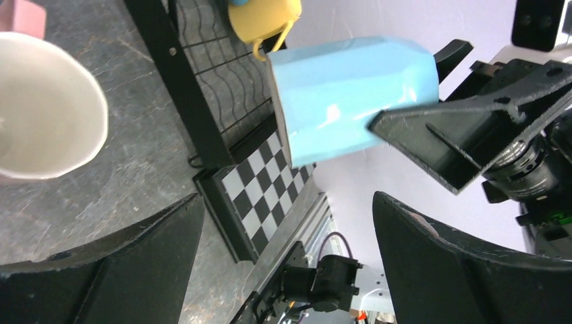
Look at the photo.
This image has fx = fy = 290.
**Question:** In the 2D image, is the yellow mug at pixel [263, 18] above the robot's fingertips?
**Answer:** Yes.

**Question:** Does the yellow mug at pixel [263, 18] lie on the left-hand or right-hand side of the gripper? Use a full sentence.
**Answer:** In the photo, the yellow mug at pixel [263, 18] is found to the left of the gripper.

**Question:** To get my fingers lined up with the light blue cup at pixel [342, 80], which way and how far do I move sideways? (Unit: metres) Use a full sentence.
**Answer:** Laterally, the light blue cup at pixel [342, 80] lies away from the gripper tips by 0.034 metres right.

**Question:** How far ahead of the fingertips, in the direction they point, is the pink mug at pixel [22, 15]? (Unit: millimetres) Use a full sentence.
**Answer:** The forward offset of the pink mug at pixel [22, 15] from the gripper's fingertips along the gripper's pointing direction is 102 millimetres.

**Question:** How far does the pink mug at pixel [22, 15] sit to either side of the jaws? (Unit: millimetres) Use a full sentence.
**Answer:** With respect to the gripper tips, the lateral displacement of the pink mug at pixel [22, 15] is 160 millimetres left.

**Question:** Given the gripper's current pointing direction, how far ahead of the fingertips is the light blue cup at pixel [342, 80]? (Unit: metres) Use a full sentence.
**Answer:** The approach-axis offset between the TCP and the light blue cup at pixel [342, 80] is 0.071 metres.

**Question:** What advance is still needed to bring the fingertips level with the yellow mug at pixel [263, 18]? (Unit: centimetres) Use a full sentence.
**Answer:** Only counting the approach direction, the yellow mug at pixel [263, 18] is forward of the fingertip plane by 39.7 centimetres.

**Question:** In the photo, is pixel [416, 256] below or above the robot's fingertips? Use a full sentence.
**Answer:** Pixel [416, 256] appears below the robot's fingertips in the photo.

